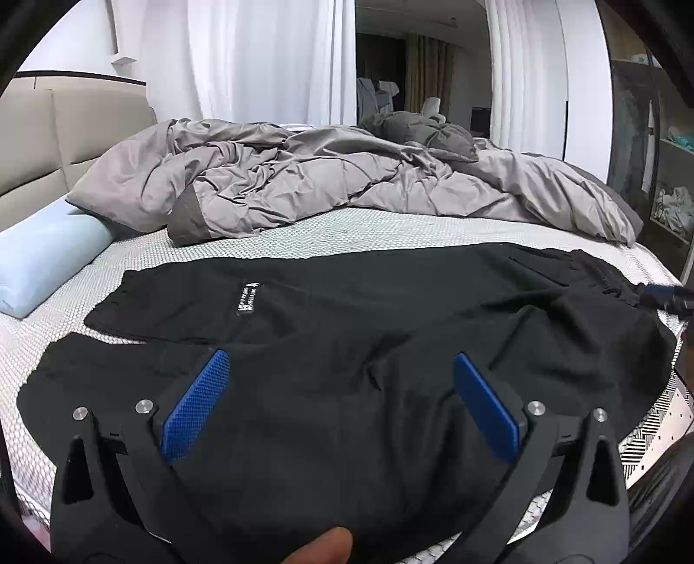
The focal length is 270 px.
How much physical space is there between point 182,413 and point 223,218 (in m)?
0.609

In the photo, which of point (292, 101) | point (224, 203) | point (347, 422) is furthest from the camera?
point (292, 101)

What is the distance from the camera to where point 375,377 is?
0.731 feet

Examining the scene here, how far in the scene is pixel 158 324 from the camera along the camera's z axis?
29.6cm

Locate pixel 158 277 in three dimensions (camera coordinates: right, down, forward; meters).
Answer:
(-0.305, 0.004, 0.375)

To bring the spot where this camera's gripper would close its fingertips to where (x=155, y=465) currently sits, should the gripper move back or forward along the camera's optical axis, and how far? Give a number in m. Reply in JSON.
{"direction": "back", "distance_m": 0.089}

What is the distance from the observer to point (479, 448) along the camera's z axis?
15.8 cm

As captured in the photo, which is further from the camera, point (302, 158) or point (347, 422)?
point (302, 158)

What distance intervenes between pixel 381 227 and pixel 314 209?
0.188 m

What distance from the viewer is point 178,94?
4.635ft

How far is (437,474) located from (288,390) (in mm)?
143

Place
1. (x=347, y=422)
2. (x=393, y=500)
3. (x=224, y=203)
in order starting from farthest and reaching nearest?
(x=224, y=203) > (x=347, y=422) > (x=393, y=500)

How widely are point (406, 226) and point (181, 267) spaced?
52.8cm

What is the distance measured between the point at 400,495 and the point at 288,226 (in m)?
0.624

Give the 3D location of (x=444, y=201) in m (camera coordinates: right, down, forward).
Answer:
(0.316, -0.225, 0.754)

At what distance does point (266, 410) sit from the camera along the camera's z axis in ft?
0.637

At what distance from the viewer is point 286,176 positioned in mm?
765

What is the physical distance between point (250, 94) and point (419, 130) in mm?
1615

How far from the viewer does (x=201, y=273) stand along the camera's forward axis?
1.302 feet

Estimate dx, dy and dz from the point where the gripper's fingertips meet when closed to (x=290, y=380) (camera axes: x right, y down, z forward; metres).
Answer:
(-0.045, 0.059, 0.094)

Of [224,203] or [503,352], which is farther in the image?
[224,203]

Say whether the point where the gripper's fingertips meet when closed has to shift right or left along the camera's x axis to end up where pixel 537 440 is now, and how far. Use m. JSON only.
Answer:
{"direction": "right", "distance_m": 0.056}

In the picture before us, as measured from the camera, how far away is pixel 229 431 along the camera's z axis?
0.173 meters

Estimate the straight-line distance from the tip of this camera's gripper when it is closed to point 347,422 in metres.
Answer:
0.099

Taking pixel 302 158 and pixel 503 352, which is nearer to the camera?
pixel 503 352

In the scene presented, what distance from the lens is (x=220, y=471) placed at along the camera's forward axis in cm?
14.2

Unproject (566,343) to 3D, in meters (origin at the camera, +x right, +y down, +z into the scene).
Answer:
(0.284, 0.085, 0.241)
